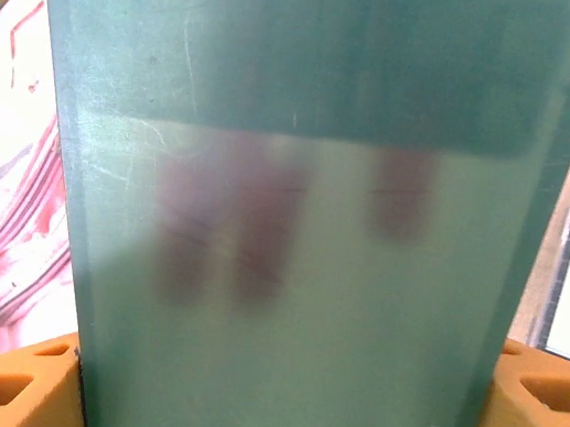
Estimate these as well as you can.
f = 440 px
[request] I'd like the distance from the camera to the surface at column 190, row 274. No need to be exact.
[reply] roughly 0.06 m
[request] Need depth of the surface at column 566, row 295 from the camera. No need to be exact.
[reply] roughly 0.18 m
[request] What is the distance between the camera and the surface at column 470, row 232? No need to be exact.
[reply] roughly 0.06 m
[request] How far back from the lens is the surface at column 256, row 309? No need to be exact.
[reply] roughly 0.07 m
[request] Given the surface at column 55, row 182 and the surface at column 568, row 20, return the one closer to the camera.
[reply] the surface at column 568, row 20
